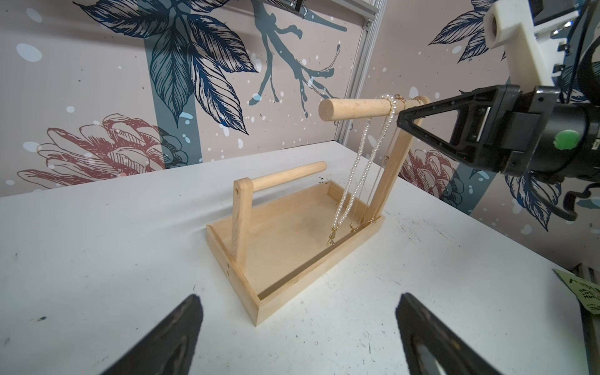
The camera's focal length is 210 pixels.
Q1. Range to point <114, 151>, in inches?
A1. 17.3 inches.

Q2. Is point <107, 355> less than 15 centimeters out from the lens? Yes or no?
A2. No.

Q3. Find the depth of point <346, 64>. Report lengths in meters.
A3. 0.758 meters.

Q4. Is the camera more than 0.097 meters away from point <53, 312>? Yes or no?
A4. Yes.

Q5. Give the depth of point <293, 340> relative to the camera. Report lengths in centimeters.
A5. 25.2 centimeters.

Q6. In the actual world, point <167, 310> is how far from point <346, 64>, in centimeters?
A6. 81.1 centimeters.

